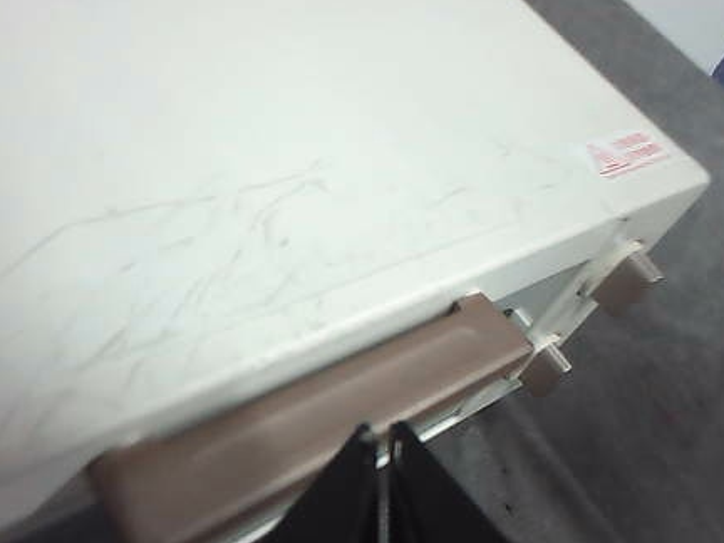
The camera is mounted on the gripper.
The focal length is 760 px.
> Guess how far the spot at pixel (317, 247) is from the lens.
about 22.4 centimeters
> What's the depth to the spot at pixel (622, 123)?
about 33.5 centimeters
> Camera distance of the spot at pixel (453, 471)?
about 43.8 centimeters
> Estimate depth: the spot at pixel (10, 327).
about 17.6 centimeters
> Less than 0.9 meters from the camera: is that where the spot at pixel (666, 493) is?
yes
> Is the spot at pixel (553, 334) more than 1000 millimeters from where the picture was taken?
no
